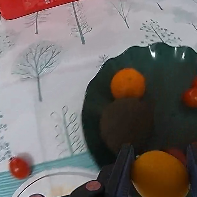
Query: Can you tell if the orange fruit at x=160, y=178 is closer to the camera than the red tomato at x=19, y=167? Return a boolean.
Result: True
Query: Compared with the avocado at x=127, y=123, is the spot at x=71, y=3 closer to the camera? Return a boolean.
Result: False
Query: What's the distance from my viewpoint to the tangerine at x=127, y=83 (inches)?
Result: 9.5 in.
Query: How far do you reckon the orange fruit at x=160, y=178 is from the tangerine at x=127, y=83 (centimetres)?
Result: 16.1 cm.
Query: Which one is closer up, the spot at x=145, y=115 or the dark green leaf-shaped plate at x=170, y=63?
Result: The spot at x=145, y=115.
